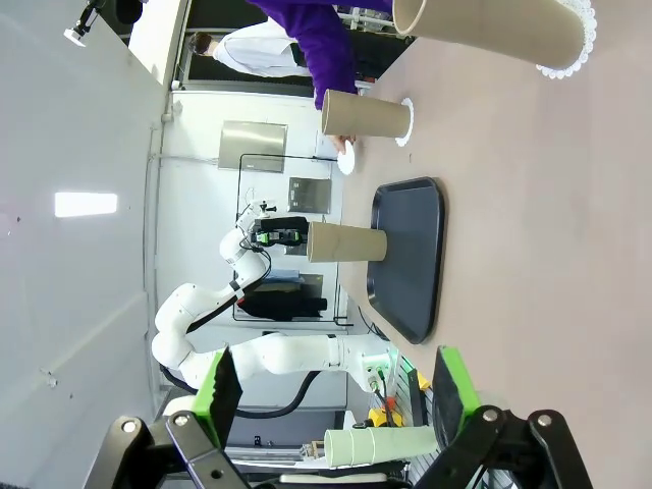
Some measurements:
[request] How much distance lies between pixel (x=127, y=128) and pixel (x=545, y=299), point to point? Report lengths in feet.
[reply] 12.5 feet.
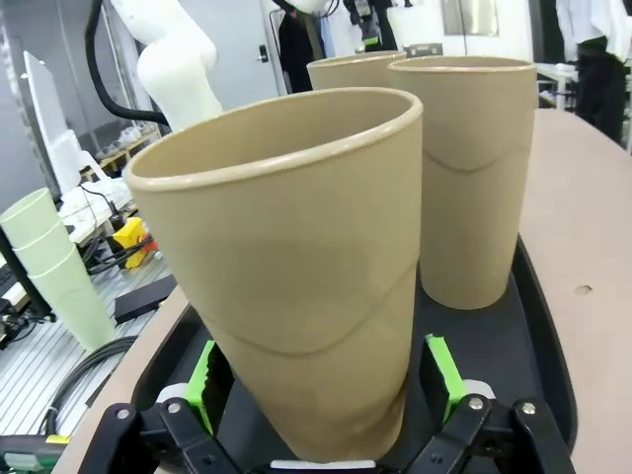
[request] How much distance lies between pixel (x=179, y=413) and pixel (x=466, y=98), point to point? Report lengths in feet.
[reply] 0.6 feet.
